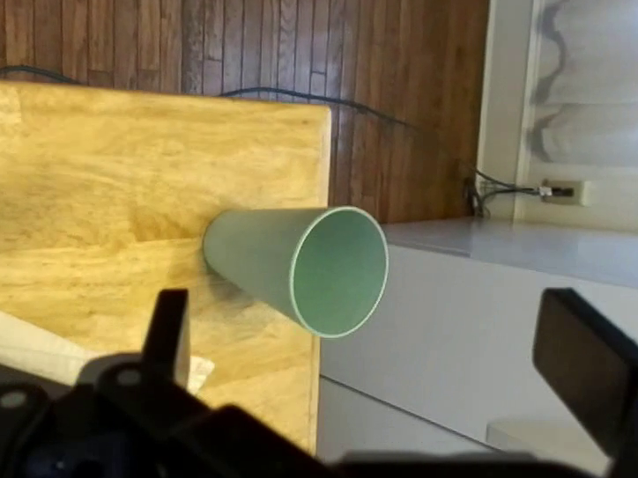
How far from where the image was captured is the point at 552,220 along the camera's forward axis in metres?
2.222

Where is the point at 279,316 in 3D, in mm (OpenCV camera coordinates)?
(-35, 67, 560)

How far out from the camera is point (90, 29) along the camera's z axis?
4.332ft

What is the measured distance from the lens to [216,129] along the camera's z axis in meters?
0.487

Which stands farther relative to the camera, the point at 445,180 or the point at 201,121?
the point at 445,180

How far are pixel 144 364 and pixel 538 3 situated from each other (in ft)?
7.896

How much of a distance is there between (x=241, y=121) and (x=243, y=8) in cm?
119.1

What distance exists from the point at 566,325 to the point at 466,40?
221.1cm

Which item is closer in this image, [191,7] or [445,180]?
[191,7]

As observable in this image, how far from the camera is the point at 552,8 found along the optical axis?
2220 mm

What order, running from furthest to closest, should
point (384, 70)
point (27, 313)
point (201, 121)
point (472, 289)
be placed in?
point (384, 70) > point (472, 289) > point (201, 121) > point (27, 313)

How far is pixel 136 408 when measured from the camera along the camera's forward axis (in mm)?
104

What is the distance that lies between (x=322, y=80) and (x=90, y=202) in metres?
1.434

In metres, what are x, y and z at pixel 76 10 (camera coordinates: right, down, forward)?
(-0.507, -0.480, 1.294)

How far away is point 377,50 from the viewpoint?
6.325 feet

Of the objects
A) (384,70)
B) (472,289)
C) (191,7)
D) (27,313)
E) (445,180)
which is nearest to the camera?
(27,313)

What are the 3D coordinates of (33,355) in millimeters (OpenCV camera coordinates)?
(-187, 76, 406)

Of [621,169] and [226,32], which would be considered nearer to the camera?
[226,32]

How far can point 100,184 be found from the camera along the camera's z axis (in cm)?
43.1

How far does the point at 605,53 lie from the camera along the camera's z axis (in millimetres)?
2116

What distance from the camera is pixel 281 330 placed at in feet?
1.849

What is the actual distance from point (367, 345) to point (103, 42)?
89.1 centimetres
